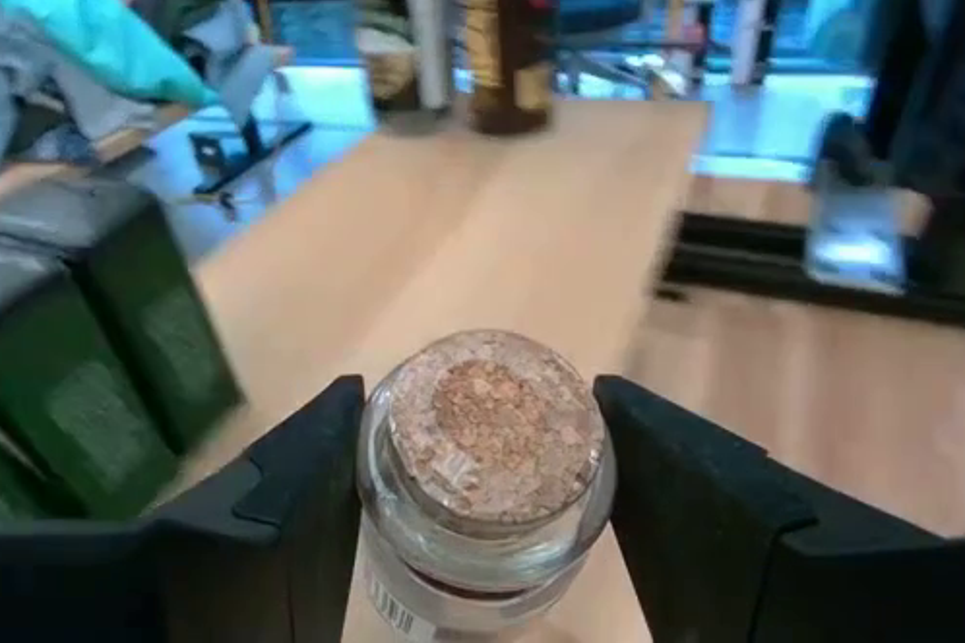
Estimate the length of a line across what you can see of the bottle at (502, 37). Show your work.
Physical size ~ 4.3 cm
Endpoints: (464, 42), (545, 33)
Size in the image = sqrt((545 - 464)**2 + (42 - 33)**2) = 81 px
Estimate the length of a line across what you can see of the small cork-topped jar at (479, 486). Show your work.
Physical size ~ 3.5 cm
Endpoints: (359, 486), (613, 486)
Size in the image = 613 - 359 = 254 px
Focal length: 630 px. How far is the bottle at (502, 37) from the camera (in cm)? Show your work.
Distance = focal length * physical size / size in the image = 630 * 4.3 / 81 = 33.4 cm
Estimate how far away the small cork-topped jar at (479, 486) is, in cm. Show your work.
Distance = focal length * physical size / size in the image = 630 * 3.5 / 254 = 8.7 cm
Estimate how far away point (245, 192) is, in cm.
261.4
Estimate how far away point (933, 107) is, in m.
0.350
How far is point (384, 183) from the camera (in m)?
0.341
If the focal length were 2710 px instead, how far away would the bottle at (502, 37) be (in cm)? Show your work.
Distance = focal length * physical size / size in the image = 2710 * 4.3 / 81 = 143.9 cm
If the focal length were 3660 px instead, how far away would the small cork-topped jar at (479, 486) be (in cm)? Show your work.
Distance = focal length * physical size / size in the image = 3660 * 3.5 / 254 = 50.4 cm
